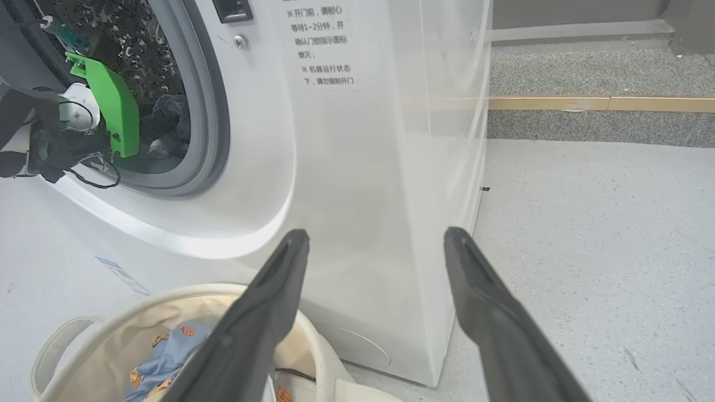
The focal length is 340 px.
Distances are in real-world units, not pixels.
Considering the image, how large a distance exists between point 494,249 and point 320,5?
54.2cm

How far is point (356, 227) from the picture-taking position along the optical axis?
0.821ft

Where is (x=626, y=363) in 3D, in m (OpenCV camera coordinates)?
(0.348, 0.212, 0.417)

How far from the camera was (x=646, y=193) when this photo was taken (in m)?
0.615

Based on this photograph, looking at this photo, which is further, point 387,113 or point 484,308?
point 387,113

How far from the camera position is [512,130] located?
31.25 inches

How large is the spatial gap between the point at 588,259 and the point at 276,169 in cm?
53.7

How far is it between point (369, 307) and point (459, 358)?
0.228m

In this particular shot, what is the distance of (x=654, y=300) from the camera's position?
18.38 inches

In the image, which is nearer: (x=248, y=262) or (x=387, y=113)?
(x=387, y=113)

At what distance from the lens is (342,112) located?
0.185 metres

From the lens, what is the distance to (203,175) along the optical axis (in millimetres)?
319

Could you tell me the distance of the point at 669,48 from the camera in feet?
2.457

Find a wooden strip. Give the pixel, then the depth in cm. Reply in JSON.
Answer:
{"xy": [626, 104], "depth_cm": 67.9}

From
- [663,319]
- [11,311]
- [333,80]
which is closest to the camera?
[333,80]

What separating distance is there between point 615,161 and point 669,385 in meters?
0.473

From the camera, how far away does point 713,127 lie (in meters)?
0.634

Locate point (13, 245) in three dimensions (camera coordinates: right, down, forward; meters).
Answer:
(-0.979, 0.127, 0.977)
